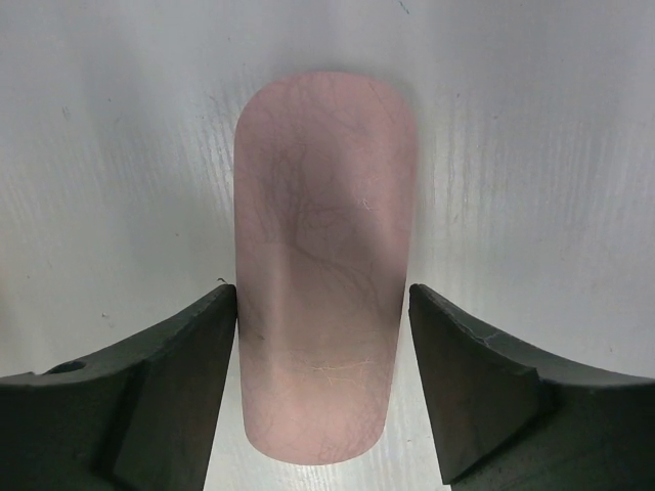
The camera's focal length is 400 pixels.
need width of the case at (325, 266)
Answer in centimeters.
Looks like 5.8 cm.

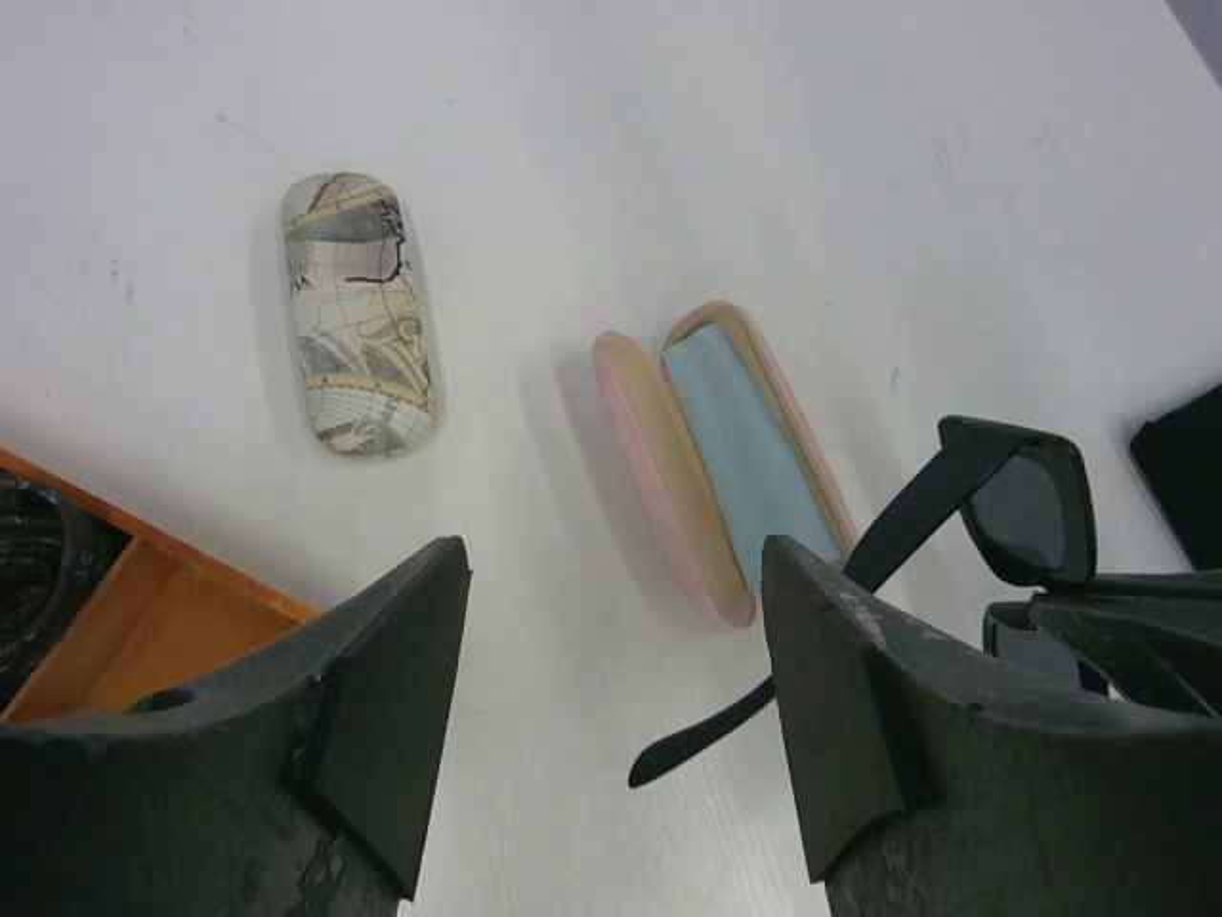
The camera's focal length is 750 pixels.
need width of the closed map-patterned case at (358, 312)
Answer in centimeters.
Looks like 6.2 cm.

